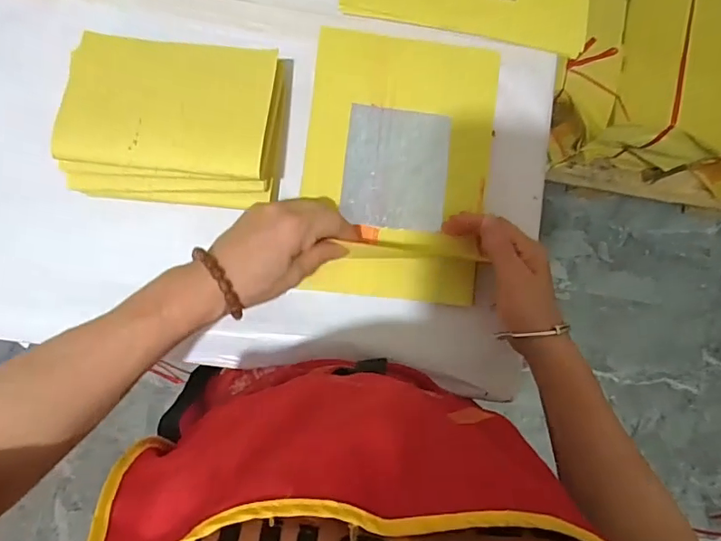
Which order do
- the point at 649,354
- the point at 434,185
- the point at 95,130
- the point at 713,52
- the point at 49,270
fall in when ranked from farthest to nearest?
1. the point at 649,354
2. the point at 713,52
3. the point at 49,270
4. the point at 434,185
5. the point at 95,130

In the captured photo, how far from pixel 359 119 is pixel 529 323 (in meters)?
0.221

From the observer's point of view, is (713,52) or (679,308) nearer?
(713,52)

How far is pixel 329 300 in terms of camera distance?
42.8 centimetres

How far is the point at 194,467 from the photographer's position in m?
0.224

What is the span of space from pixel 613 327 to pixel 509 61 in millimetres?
1160

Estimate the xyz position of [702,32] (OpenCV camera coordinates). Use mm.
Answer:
(742, -517, 1093)

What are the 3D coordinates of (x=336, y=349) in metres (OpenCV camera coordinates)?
(-0.021, 0.069, 0.440)

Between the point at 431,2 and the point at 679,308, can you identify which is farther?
the point at 679,308

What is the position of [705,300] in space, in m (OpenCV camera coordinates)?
(0.971, 0.085, 1.420)

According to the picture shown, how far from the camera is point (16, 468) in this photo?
27.2cm

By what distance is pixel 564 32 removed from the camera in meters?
0.467

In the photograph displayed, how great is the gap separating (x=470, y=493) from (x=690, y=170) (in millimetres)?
1345

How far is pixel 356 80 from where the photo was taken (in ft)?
1.429

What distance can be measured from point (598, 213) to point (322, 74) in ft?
3.874

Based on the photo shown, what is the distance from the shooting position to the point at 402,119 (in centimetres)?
43.9

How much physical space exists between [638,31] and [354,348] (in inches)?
35.24

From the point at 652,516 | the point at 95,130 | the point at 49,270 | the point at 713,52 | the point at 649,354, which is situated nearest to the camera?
the point at 652,516

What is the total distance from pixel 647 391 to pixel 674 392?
91mm

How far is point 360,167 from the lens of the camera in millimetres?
437

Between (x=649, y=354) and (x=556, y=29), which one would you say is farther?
(x=649, y=354)

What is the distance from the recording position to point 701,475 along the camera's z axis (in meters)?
1.415

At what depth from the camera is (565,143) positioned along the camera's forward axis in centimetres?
106.5
